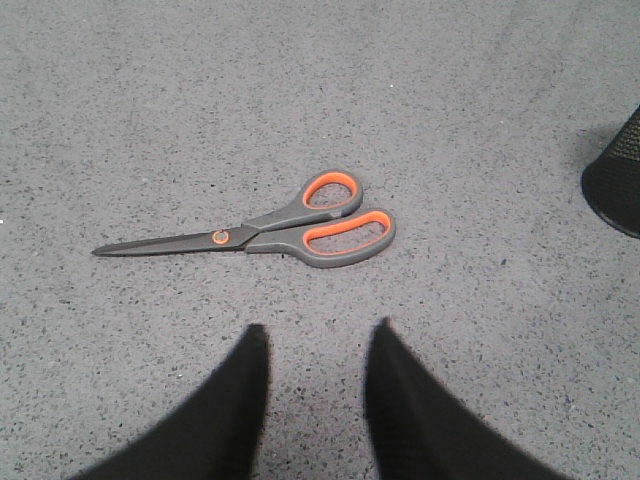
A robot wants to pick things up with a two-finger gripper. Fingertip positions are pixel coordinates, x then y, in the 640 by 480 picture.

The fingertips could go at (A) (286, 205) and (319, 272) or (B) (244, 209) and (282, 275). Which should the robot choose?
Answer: B

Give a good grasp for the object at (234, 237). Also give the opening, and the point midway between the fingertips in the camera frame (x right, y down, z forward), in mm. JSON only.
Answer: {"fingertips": [[309, 174], [349, 271]], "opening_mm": 88, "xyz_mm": [5, 0, 351]}

